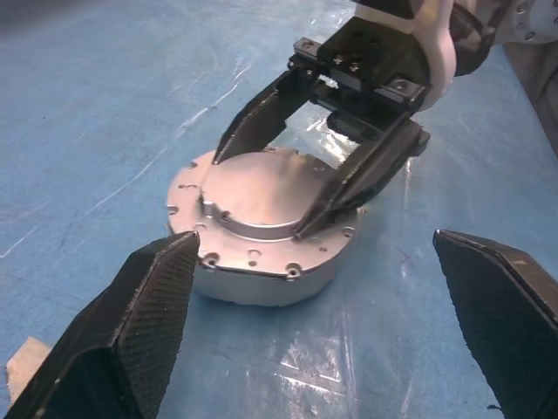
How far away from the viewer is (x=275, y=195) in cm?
16.0

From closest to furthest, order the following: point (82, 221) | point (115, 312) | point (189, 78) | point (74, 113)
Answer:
point (115, 312) < point (82, 221) < point (74, 113) < point (189, 78)

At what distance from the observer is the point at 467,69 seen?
0.595 ft

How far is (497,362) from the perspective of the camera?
0.074 meters

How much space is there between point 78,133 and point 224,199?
0.167 meters

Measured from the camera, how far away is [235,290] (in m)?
0.149

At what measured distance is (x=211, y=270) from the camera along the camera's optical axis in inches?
5.51

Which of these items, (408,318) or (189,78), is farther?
(189,78)

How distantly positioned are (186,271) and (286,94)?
0.410 feet

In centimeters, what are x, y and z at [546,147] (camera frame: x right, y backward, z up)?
(23.5, -29.8, 5.6)

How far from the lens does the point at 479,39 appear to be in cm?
17.1

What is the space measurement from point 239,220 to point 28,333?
10.9 centimetres

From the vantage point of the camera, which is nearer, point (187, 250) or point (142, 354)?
point (142, 354)

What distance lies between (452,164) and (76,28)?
416 mm

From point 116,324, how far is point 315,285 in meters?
0.105

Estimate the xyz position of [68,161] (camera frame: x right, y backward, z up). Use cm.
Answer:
(-14.3, -23.3, 3.4)

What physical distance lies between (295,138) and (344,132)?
0.275 ft

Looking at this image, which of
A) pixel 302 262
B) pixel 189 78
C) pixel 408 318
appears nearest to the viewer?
pixel 302 262

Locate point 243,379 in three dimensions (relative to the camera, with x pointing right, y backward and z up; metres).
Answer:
(-0.015, -0.146, -0.072)

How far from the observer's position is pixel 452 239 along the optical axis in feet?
0.310

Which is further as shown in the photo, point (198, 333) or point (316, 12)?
point (316, 12)

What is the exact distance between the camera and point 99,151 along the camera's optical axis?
242mm

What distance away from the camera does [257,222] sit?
147 millimetres
